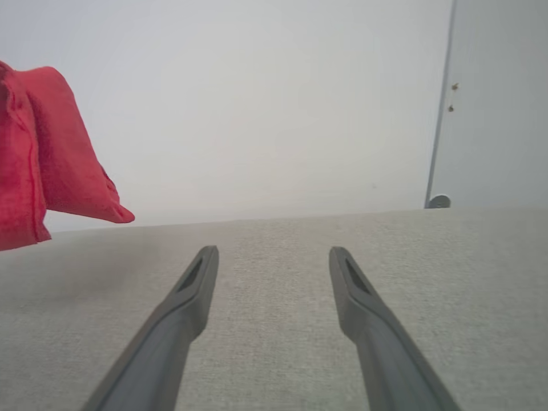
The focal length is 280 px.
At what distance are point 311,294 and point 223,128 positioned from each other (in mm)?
381

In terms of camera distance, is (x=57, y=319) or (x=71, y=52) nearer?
(x=57, y=319)

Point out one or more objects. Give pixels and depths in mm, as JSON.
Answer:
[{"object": "pale wall", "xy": [248, 114], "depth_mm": 515}]

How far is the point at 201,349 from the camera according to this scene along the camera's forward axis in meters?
0.21

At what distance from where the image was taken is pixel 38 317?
269mm

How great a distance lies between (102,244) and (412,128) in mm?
534

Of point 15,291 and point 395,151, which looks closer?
point 15,291

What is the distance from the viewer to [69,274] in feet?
1.10

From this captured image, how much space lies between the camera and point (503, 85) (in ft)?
1.58

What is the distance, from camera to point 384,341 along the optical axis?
6.7 centimetres

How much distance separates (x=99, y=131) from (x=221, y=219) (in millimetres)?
300

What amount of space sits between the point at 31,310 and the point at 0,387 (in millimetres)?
91

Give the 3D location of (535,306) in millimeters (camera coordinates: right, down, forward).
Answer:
(203, 79, 215)

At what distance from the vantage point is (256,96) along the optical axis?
50.0 cm

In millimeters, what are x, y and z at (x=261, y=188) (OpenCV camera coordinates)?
(-26, -34, 578)

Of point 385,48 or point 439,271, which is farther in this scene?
point 385,48

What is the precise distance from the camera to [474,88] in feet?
1.59

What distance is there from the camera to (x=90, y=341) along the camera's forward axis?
234mm
